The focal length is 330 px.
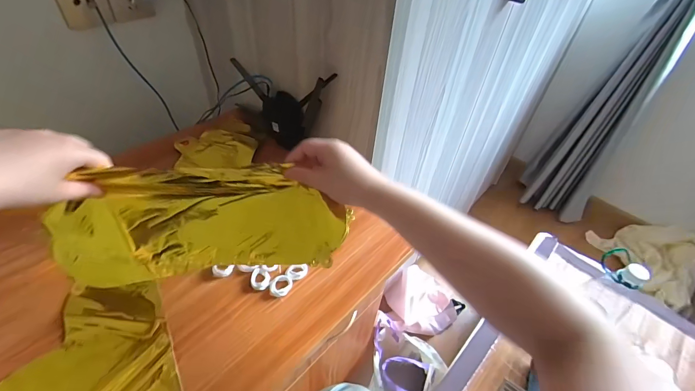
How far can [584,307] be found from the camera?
72.8 cm

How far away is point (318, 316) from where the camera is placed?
18.03 inches

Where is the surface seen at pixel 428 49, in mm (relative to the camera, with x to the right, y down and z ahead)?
(131, -236, 533)

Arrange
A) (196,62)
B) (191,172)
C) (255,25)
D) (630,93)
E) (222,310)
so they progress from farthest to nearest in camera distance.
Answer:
(630,93), (196,62), (255,25), (222,310), (191,172)

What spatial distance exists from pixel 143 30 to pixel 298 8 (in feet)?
1.466

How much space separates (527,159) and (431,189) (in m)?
0.920

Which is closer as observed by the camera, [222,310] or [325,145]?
[325,145]

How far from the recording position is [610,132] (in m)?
1.275

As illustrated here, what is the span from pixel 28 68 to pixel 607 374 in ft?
4.005

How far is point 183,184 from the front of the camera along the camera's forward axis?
0.403 metres

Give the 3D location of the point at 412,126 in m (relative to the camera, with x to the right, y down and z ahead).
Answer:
(0.127, -0.134, 0.641)

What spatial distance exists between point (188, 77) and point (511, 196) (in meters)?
1.570

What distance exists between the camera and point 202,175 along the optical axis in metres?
0.402

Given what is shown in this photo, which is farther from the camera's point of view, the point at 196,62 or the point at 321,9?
the point at 196,62

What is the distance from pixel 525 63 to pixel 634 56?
52.4cm

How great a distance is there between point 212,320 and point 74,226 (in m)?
0.205

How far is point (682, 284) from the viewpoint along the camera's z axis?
119.8 centimetres

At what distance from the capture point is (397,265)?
53.5 centimetres

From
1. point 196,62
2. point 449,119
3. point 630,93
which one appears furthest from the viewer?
point 630,93

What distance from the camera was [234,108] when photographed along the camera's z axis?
32.08 inches

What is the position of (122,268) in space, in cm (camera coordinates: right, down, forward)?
(-28.5, 9.2, 41.9)

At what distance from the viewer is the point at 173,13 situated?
30.12 inches

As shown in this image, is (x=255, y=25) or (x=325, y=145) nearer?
(x=325, y=145)
